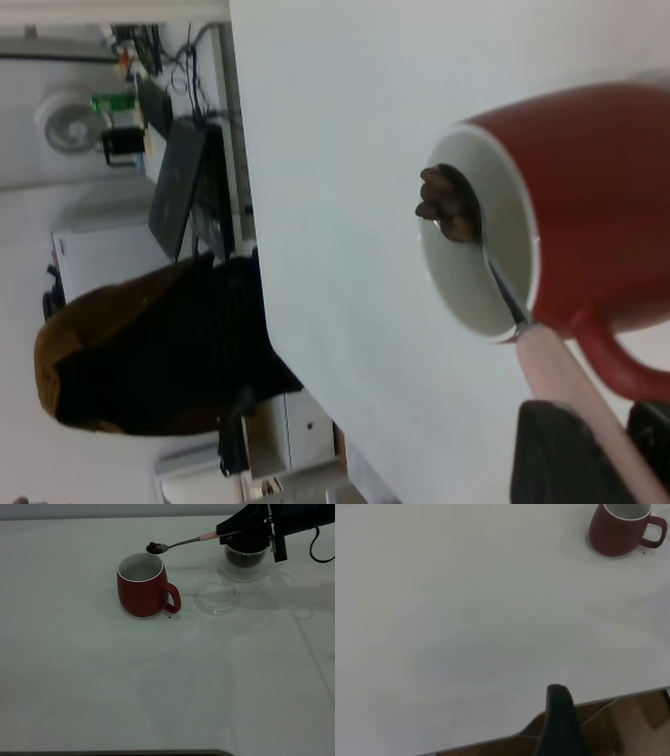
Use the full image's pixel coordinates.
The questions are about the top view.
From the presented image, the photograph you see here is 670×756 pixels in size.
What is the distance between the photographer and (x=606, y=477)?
9.8 cm

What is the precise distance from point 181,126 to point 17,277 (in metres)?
1.947

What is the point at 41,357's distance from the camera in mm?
2310

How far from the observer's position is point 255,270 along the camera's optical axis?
240.9cm

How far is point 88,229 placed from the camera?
288.5cm

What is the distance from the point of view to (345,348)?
660mm

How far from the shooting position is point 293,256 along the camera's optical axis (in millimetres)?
759

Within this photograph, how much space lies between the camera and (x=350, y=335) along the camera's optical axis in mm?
644

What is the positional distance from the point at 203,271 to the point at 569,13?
2.170 m

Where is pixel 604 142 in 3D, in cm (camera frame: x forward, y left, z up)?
(23.1, -8.5, 3.4)

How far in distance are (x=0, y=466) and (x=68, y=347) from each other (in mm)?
1360

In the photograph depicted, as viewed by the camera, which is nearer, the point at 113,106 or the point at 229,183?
the point at 229,183

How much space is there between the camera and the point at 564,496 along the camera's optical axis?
9.4 cm

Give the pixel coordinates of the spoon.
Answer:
(555,362)

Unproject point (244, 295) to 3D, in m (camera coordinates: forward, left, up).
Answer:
(2.359, 0.298, -0.145)

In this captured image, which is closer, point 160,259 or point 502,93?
point 502,93

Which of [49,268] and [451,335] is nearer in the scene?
[451,335]

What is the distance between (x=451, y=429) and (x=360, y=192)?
0.627 ft
